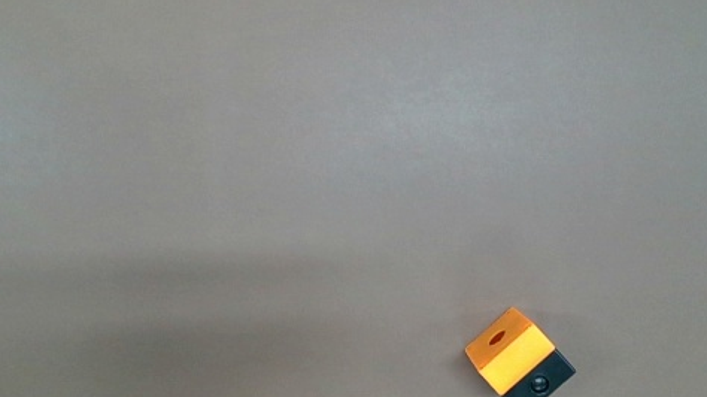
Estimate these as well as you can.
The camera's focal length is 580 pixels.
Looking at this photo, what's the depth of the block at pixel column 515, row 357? The depth is 55.8 cm.
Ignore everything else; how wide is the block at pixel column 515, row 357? 9.0 cm
